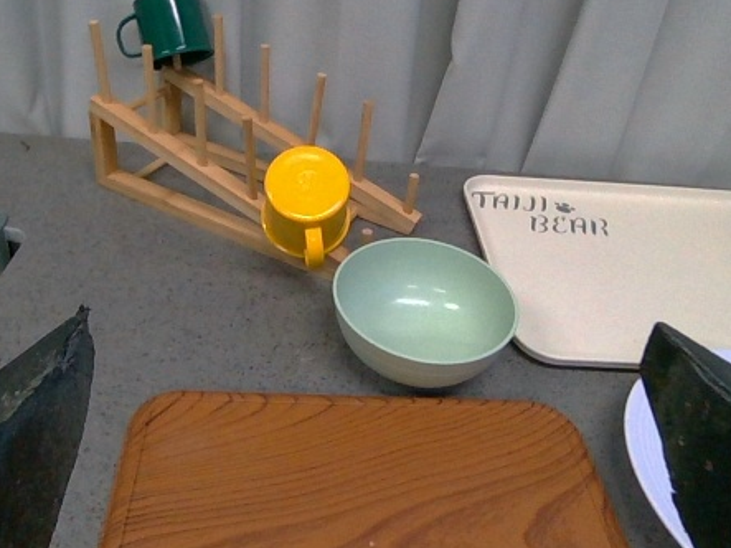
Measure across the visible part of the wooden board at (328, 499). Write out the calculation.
True size: about 30.5 cm
Endpoints: (111, 499), (608, 499)
Apparent size = 608 - 111 = 497 px
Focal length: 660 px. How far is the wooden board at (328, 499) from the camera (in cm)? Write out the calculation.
Distance from the camera = focal length * true size / apparent size = 660 * 30.5 / 497 = 40.5 cm
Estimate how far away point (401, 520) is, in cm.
38.7
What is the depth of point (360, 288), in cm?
52.4
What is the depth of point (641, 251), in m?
0.659
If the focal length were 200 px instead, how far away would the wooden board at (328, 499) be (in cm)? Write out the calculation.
Distance from the camera = focal length * true size / apparent size = 200 * 30.5 / 497 = 12.3 cm
